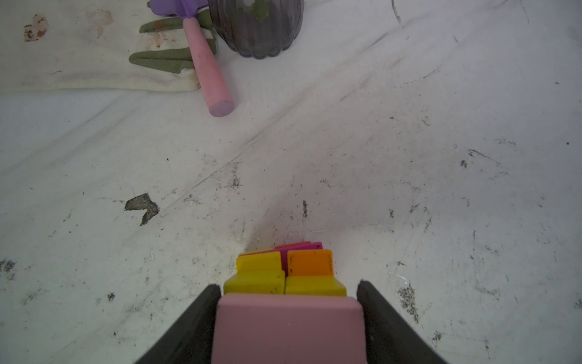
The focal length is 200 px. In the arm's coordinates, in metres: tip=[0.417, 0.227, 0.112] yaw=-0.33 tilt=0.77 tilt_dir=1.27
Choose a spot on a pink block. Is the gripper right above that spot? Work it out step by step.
Pink block: at (269, 329)
Where the gripper would land: (285, 292)
Error right in the image ≈ -0.006 m
Error up in the image ≈ -0.010 m
Image right, in the arm's axes = (cos(yaw), sin(yaw)) = (cos(-0.33), sin(-0.33)) = (0.946, -0.324)
Image up, in the arm's axes = (-sin(yaw), cos(yaw)) = (0.324, 0.946)
Move = error right × image right + error up × image up = -0.006 × (0.946, -0.324) + (-0.010) × (0.324, 0.946) = (-0.009, -0.008) m
Target = tip + move = (0.417, 0.227) + (-0.009, -0.008) = (0.408, 0.219) m
Length of the move = √((-0.009)² + (-0.008)²) = 0.012 m
Lined up (within 0.02 m)? 0.012 < 0.02, so yes
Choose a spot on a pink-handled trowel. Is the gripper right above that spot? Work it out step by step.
Pink-handled trowel: at (213, 85)
Where the gripper would land: (285, 292)
Error right in the image ≈ -0.072 m
Error up in the image ≈ 0.159 m
Image right, in the arm's axes = (cos(yaw), sin(yaw)) = (cos(-0.33), sin(-0.33)) = (0.946, -0.324)
Image up, in the arm's axes = (-sin(yaw), cos(yaw)) = (0.324, 0.946)
Move = error right × image right + error up × image up = -0.072 × (0.946, -0.324) + 0.159 × (0.324, 0.946) = (-0.017, 0.174) m
Target = tip + move = (0.417, 0.227) + (-0.017, 0.174) = (0.400, 0.401) m
Length of the move = √((-0.017)² + 0.174²) = 0.175 m
Lined up (within 0.02 m)? 0.175 ≥ 0.02, so no
